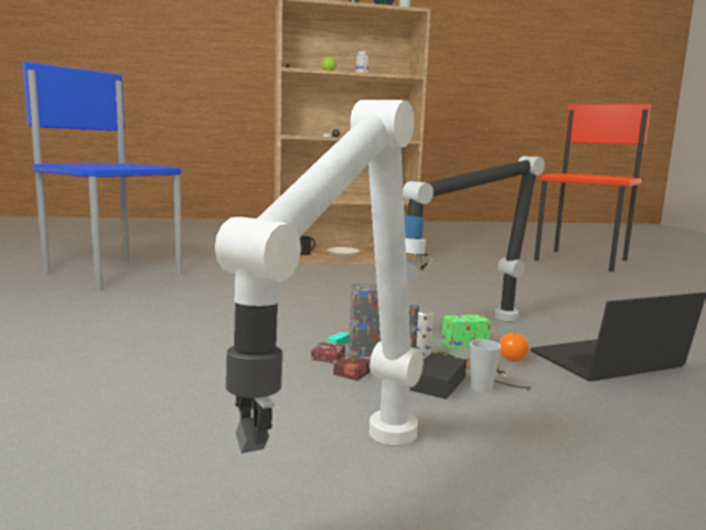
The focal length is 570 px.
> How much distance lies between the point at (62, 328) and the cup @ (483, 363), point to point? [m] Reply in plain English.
1.26m or so.
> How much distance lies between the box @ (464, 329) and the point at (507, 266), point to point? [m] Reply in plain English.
0.37m or so.
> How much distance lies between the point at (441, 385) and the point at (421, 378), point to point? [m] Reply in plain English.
0.05m or so.
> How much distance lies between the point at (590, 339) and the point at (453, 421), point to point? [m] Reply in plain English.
0.80m or so.
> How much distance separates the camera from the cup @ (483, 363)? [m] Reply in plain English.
Estimated at 1.39m.
